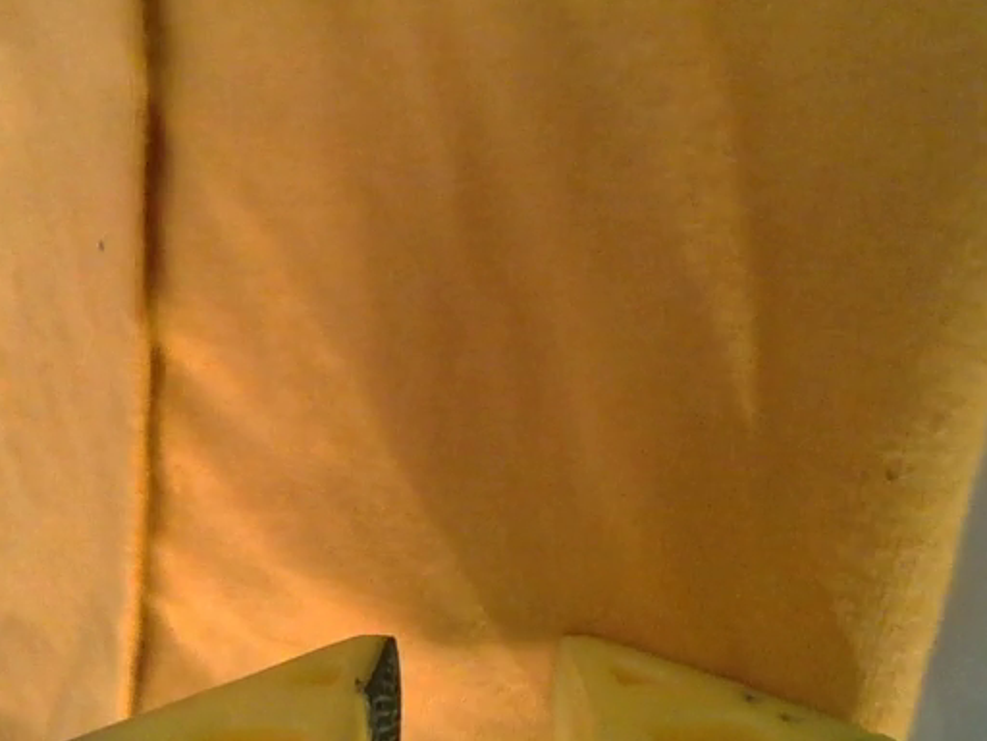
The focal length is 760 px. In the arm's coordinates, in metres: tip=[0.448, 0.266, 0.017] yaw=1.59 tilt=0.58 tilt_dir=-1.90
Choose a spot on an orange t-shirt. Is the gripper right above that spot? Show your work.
Orange t-shirt: at (533, 301)
Going straight down, the gripper lands at: (481, 671)
Offset right in the image ≈ 0.007 m
Offset up in the image ≈ 0.046 m
Image right, in the arm's axes = (cos(yaw), sin(yaw)) = (cos(1.59), sin(1.59)) = (-0.019, 1.000)
Image up, in the arm's axes = (-sin(yaw), cos(yaw)) = (-1.000, -0.019)
Move = offset right × image right + offset up × image up = 0.007 × (-0.019, 1.000) + 0.046 × (-1.000, -0.019) = (-0.046, 0.006) m
Goal = tip + move = (0.448, 0.266) + (-0.046, 0.006) = (0.402, 0.272) m
Length of the move = √((-0.046)² + 0.006²) = 0.046 m
Lined up (within 0.02 m)? 0.046 ≥ 0.02, so no
